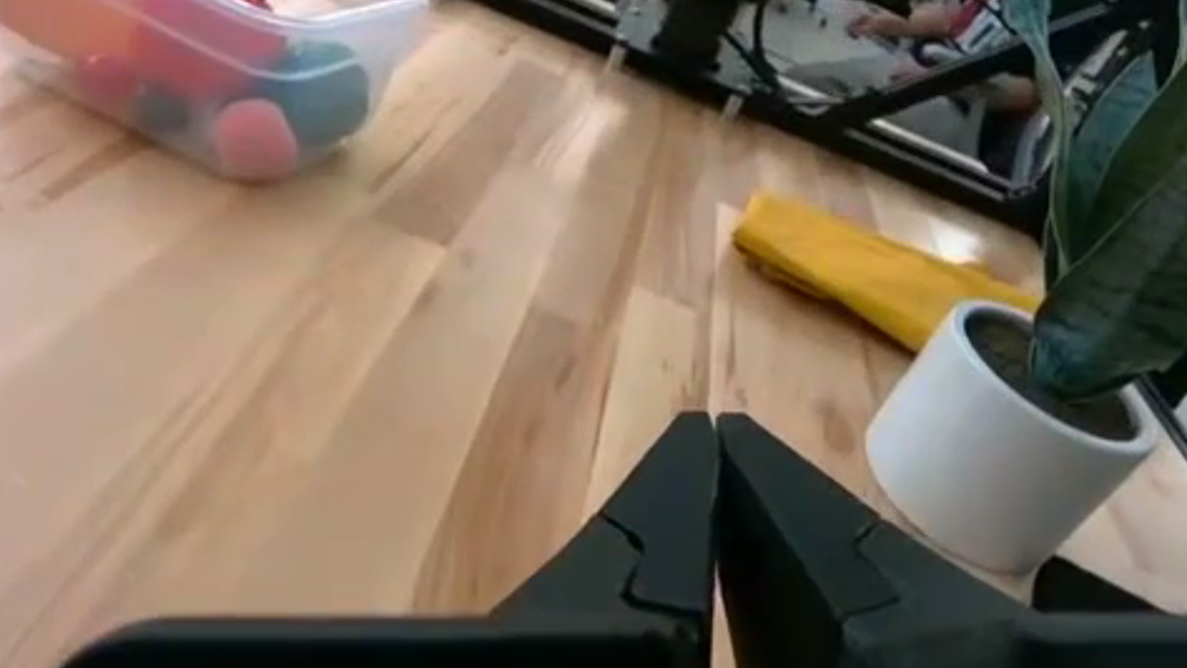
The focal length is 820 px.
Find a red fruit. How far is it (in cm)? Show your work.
Location: (254, 139)
Endpoints: (249, 100), (259, 182)
Span in pixels = √((259 − 249)² + (182 − 100)²) = 83 px
Actual span ≈ 3.6 cm
Depth = focal length × actual span ÷ span in pixels = 820 × 3.6 ÷ 83 = 35.6 cm
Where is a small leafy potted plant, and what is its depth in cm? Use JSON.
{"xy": [1012, 428], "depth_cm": 30.8}
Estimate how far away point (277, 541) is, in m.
0.223
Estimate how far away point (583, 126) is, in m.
0.546
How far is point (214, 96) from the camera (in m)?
0.324
